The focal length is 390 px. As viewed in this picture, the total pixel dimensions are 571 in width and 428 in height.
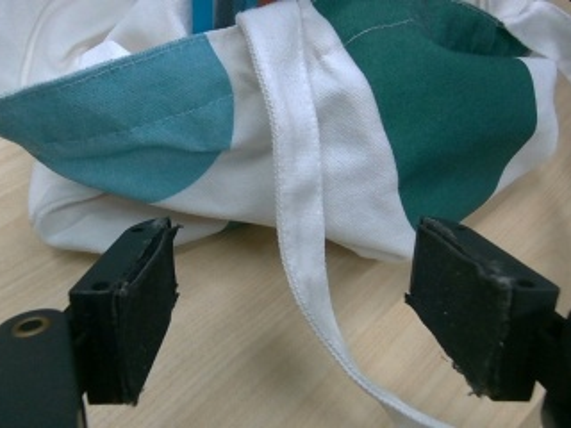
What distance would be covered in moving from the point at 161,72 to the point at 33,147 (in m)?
0.057

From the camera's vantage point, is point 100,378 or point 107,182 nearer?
point 100,378

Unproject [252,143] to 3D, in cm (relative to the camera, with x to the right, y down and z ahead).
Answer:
(-1.3, -2.8, 15.2)

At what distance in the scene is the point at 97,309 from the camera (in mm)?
64

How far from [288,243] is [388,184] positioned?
5.3 centimetres

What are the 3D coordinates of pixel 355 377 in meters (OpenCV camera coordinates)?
(0.022, 0.051, 0.123)

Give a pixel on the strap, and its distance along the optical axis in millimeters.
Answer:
[298, 197], 133 millimeters

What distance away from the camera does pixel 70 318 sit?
6.6 centimetres

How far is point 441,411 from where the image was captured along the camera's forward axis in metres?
0.160

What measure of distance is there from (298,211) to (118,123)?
2.81 inches

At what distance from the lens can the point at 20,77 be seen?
168 millimetres

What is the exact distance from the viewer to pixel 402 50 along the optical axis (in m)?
0.155

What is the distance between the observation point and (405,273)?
19.9 centimetres

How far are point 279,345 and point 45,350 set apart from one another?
0.117 m

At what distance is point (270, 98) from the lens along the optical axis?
12.7 cm

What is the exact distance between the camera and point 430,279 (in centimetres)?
9.1

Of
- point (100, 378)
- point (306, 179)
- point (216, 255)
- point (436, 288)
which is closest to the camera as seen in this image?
point (100, 378)

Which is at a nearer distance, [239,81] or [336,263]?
[239,81]
